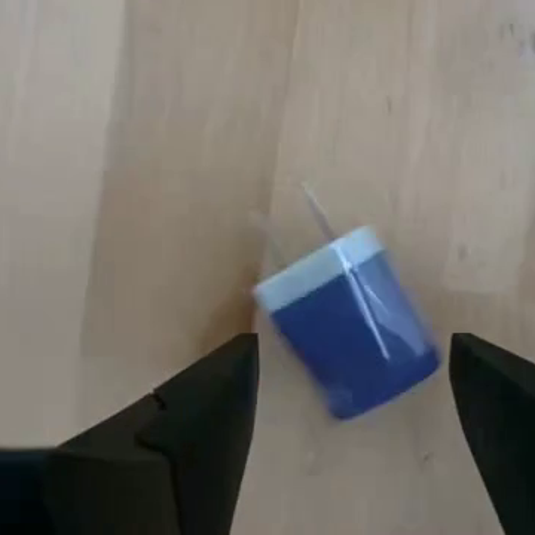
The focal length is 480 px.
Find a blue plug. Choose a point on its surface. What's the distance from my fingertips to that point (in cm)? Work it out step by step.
Where the fingertips would meet: at (353, 352), depth ≈ 10.9 cm
Blue plug: at (349, 320), depth ≈ 9.6 cm
Ahead = object depth - fingertip depth = 9.6 - 10.9 = -1.3 cm
Right of the fingertips ≈ -0.2 cm
Down from the fingertips ≈ -0.9 cm
Distance = √(ahead² + right² + down²) = √((-1.3)² + (-0.2)² + (-0.9)²) = 1.6 cm
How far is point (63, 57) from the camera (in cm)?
12.7
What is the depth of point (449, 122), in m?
0.12
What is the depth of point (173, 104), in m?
0.12
